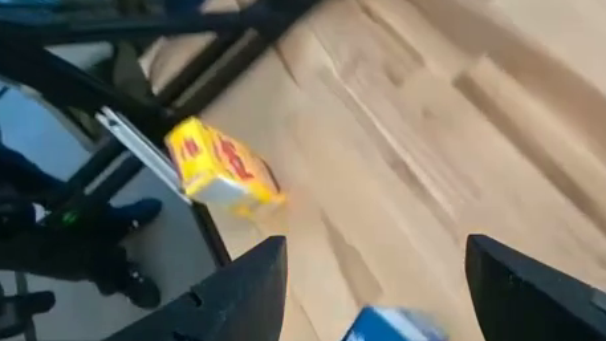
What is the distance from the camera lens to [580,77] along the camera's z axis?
14.83 inches

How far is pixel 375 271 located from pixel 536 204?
0.162 meters

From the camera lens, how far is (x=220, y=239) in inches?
20.97

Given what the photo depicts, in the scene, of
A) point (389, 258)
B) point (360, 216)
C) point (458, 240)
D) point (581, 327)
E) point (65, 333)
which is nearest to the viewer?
point (581, 327)

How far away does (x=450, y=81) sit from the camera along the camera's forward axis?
0.442m

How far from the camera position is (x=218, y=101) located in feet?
2.007

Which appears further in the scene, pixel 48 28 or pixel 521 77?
pixel 48 28

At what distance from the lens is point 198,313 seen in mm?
68

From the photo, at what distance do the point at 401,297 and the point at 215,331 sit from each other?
1.202 ft

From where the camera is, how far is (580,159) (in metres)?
0.356

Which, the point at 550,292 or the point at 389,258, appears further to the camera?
the point at 389,258

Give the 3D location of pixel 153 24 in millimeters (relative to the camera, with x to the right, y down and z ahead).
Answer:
(-166, -163, 498)

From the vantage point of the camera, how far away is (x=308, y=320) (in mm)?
441

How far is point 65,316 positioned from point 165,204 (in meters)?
1.643

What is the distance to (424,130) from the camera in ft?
1.443

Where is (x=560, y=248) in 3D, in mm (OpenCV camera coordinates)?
(218, 66, 343)

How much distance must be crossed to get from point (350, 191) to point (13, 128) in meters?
3.038

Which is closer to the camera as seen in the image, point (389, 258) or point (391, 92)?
point (389, 258)

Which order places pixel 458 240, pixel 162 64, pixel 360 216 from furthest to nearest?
pixel 162 64 → pixel 360 216 → pixel 458 240

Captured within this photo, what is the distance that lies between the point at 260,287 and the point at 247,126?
1.632ft

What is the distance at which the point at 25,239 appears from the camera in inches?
25.31

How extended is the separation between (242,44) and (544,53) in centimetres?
38.0

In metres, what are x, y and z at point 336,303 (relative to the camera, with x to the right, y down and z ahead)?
(0.034, 0.134, 0.432)
